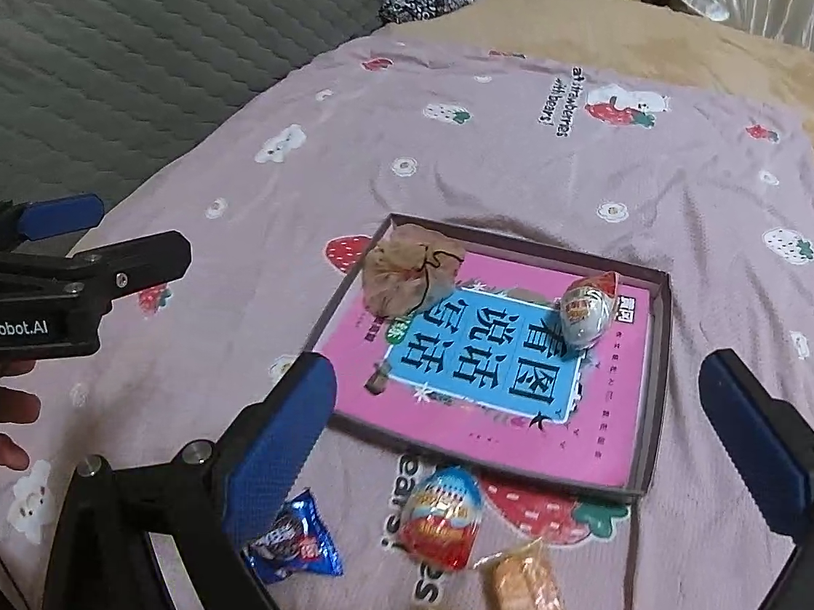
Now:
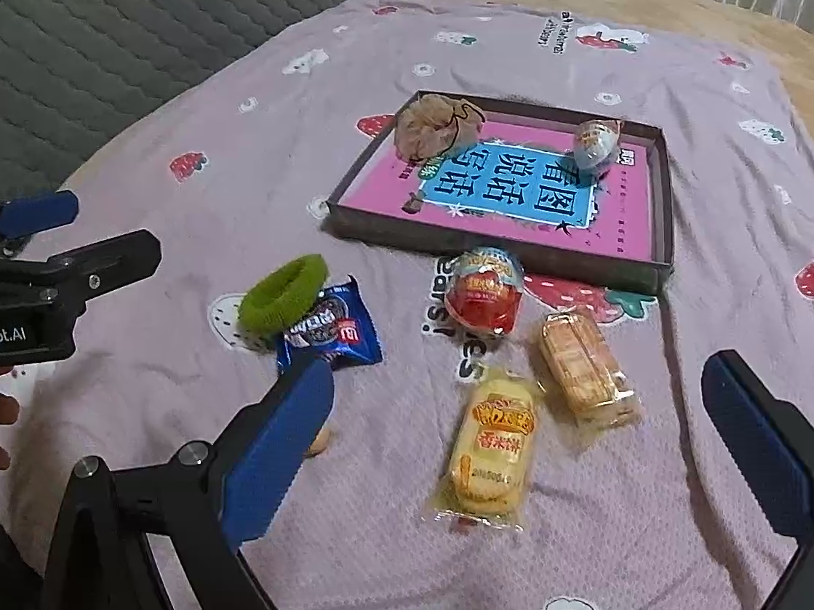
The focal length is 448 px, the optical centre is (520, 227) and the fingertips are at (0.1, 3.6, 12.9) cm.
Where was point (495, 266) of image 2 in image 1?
[449, 506]
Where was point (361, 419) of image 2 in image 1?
out of view
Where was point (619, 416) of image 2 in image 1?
out of view
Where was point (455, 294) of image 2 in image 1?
[408, 530]
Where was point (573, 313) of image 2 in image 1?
[530, 549]
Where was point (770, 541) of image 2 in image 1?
out of view
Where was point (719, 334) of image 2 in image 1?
[688, 552]
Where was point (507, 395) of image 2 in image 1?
out of view
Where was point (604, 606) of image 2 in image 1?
out of view
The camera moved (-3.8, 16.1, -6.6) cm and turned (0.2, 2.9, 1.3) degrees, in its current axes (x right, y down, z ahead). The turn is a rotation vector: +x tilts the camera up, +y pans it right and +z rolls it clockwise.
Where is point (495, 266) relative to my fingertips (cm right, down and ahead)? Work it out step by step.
Same point in image 1: (449, 506)
Lens distortion: too large to triangulate
Depth ≈ 31.3 cm
Right of the camera = (x - centre x) × depth / focal length = (495 - 520) × 31.3 / 448 = -1.7 cm
Down from the camera = (y - centre y) × depth / focal length = (266 - 227) × 31.3 / 448 = 2.7 cm
From the fingertips = (right, down, depth) - fingertips = (-1.7, 2.7, 31.3) - (0.1, 3.6, 12.9) = (-1.8, -0.9, 18.4) cm
Would the fingertips close on that exact spot? no
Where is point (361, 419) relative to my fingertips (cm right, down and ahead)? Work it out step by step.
Same point in image 1: out of view, so can't triangulate
Depth ≈ 25.3 cm
Right of the camera ≈ -10.0 cm
Down from the camera ≈ 12.2 cm
From the fingertips = (right, down, depth) - fingertips = (-10.0, 12.2, 25.3) - (0.1, 3.6, 12.9) = (-10.1, 8.6, 12.4) cm
Would the fingertips close on that exact spot? no
